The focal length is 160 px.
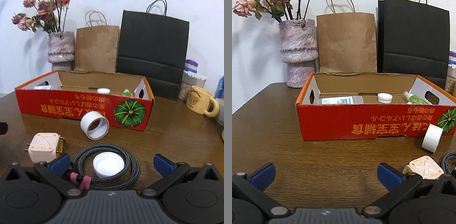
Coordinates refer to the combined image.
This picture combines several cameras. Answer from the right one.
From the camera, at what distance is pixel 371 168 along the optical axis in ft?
0.701

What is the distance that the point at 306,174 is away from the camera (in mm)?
199

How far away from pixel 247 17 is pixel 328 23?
36.5cm

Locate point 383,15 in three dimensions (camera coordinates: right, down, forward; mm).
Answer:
(132, -308, 433)

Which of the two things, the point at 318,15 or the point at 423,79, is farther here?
the point at 318,15

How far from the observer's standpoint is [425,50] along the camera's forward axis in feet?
1.500

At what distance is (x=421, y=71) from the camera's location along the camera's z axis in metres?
0.487

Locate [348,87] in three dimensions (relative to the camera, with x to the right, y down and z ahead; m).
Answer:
(0.014, -0.071, 0.458)

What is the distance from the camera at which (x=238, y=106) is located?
69.4 cm

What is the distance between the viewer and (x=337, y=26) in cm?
49.2

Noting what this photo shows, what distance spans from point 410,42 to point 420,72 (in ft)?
0.343

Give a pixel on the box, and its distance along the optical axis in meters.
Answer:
(379, 121), 0.255 meters

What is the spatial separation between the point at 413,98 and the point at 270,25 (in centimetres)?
58.1

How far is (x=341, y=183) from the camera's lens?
189 millimetres

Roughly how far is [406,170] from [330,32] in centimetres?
48.9

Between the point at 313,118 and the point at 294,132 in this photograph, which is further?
the point at 294,132

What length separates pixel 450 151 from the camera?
241 millimetres

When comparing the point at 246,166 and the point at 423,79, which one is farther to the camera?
the point at 423,79
